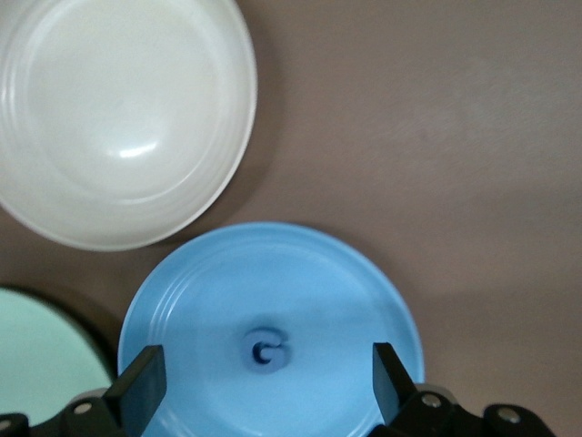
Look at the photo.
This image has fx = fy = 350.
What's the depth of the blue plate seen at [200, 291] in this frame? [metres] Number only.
0.238

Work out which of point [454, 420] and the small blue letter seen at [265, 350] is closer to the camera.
point [454, 420]

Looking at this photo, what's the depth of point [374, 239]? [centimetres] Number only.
23.9

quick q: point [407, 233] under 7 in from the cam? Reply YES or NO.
NO

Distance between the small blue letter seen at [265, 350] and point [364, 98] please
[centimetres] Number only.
18.0

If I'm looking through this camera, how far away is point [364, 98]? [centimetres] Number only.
23.2

